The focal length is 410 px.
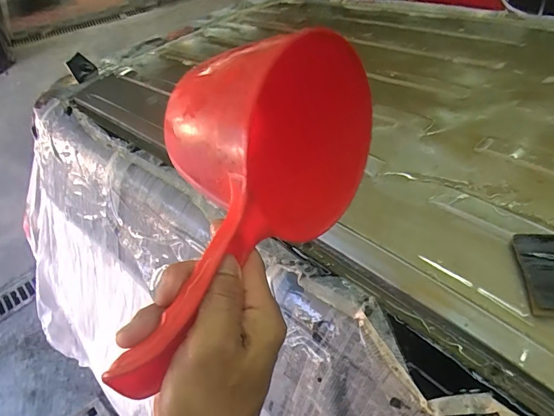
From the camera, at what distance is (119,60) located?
1.398 m

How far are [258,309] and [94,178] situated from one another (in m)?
0.839

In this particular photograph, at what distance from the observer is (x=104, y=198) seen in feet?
3.024

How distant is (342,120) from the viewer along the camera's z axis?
338 mm

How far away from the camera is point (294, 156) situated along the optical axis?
30.8 centimetres

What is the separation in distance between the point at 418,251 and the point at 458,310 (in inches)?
3.70

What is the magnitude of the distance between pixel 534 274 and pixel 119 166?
79.1cm

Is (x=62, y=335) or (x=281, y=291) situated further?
(x=62, y=335)

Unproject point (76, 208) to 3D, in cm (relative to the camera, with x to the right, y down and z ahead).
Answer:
(-50.8, 0.2, 103.5)

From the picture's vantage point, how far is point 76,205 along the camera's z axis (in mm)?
1032

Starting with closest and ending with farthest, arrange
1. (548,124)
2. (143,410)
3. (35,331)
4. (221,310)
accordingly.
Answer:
(221,310) → (548,124) → (143,410) → (35,331)

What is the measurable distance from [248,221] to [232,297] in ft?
0.178

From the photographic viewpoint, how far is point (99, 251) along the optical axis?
3.325 feet

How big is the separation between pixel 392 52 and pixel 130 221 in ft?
2.469

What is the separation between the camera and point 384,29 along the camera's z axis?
1153 mm

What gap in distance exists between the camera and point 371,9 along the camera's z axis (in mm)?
1357

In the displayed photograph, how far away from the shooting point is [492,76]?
87.9 centimetres

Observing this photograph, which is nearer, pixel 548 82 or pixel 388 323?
pixel 388 323

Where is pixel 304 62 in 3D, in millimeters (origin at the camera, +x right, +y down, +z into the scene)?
(19, -99, 279)

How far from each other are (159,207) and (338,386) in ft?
1.550

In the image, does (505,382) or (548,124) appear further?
(548,124)

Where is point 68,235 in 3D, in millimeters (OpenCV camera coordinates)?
(-573, 75, 1123)

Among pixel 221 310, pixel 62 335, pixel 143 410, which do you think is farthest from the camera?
pixel 62 335
